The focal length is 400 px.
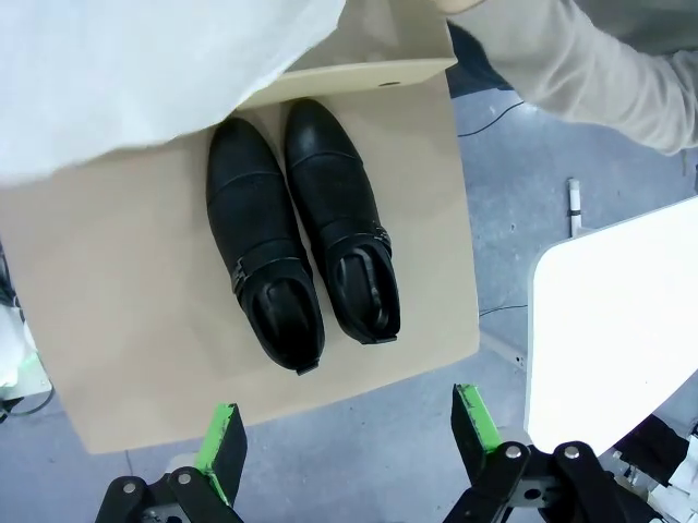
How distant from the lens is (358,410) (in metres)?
1.552

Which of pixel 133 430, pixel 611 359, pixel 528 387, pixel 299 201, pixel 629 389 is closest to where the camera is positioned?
pixel 299 201

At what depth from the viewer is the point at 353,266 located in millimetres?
388

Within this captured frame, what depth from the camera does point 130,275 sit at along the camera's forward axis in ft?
1.352

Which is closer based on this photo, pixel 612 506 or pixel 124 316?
pixel 612 506

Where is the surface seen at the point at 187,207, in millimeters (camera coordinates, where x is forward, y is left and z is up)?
(414, 179, 72)

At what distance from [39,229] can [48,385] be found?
312 millimetres

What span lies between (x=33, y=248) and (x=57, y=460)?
1.503 metres

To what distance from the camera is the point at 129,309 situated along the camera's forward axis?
42.0 cm

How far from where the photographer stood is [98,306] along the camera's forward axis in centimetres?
40.9

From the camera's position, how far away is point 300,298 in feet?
1.247

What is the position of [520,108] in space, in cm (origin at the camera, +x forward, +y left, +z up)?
(148.6, -73.8, 69.9)

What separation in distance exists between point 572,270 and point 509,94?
119.3cm

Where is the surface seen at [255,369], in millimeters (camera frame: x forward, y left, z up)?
(476, 115, -122)

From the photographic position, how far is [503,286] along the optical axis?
1.633m

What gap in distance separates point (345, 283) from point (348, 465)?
1.472 metres

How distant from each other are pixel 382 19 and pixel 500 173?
125.6 centimetres

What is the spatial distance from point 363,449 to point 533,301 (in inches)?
50.27

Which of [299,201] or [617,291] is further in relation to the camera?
[617,291]

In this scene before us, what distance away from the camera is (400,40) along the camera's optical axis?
16.72 inches

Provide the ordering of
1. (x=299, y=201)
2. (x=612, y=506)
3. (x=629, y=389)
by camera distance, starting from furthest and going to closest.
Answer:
(x=629, y=389), (x=299, y=201), (x=612, y=506)

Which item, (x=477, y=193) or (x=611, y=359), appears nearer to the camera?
(x=611, y=359)

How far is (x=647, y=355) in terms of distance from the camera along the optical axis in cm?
72.8
